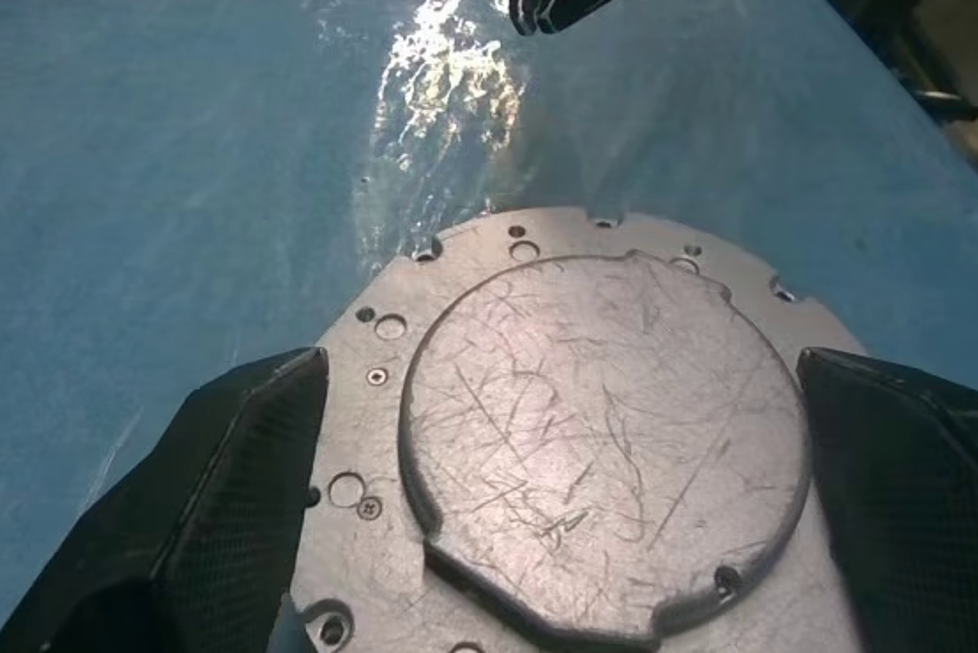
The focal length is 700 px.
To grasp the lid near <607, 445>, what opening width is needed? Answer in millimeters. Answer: about 56 mm
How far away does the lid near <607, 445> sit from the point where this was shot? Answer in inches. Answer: about 3.6 in
